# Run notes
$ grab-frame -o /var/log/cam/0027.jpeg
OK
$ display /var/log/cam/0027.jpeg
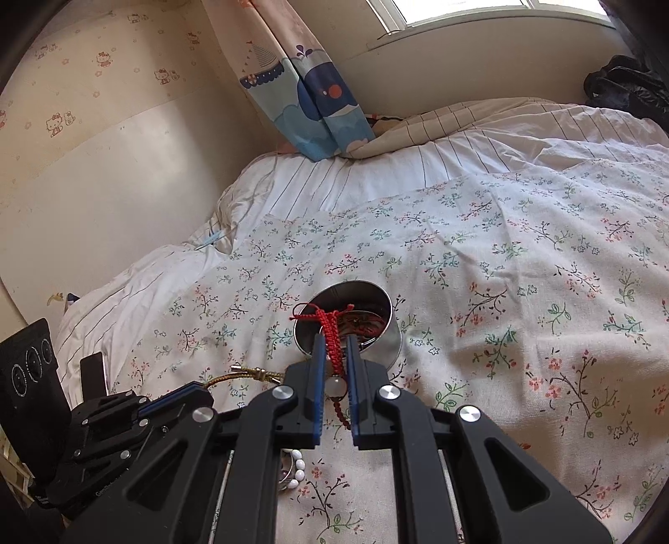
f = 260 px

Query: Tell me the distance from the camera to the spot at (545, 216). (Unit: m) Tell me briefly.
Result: It's roughly 0.234 m from the lens.
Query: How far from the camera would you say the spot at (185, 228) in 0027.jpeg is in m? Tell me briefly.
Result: 0.801 m, roughly.
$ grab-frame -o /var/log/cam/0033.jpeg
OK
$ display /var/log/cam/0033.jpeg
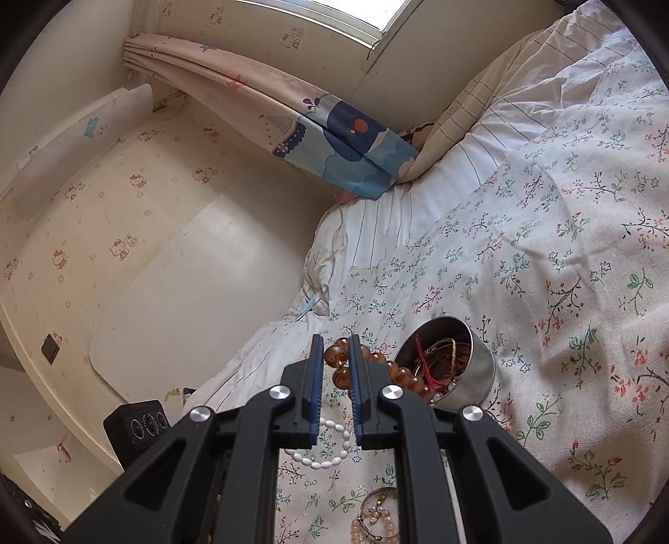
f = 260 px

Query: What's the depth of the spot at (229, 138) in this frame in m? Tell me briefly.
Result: 1.205 m.
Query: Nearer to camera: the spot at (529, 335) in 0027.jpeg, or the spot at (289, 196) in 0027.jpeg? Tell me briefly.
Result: The spot at (529, 335) in 0027.jpeg is nearer the lens.
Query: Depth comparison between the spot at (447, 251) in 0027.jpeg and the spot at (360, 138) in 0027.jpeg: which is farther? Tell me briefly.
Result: The more distant is the spot at (360, 138) in 0027.jpeg.
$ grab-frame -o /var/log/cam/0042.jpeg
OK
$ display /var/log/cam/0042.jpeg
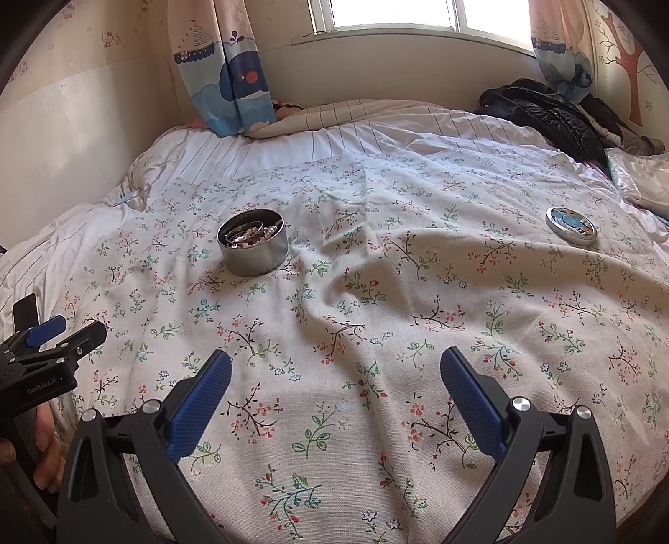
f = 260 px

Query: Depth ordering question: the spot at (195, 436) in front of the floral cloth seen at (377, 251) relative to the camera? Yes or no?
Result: yes
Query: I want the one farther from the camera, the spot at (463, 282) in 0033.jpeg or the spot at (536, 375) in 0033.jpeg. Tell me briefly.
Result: Farther: the spot at (463, 282) in 0033.jpeg
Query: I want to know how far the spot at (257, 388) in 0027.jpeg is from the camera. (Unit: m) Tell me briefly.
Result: The camera is 0.264 m from the spot at (257, 388) in 0027.jpeg.
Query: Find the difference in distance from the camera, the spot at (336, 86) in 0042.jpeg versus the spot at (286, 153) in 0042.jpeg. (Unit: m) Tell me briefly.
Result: That's about 0.180 m.
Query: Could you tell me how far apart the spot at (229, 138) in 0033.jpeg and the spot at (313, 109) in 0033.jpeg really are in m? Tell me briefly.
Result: Looks like 0.664 m.
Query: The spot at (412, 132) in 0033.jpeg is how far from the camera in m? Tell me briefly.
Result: I'd estimate 0.852 m.
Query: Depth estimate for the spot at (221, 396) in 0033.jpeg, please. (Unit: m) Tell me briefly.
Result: 0.572 m from the camera.
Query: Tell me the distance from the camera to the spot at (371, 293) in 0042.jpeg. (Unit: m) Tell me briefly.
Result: Maybe 0.269 m.
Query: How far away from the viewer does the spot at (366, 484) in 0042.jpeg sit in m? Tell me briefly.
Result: I'd estimate 0.129 m.
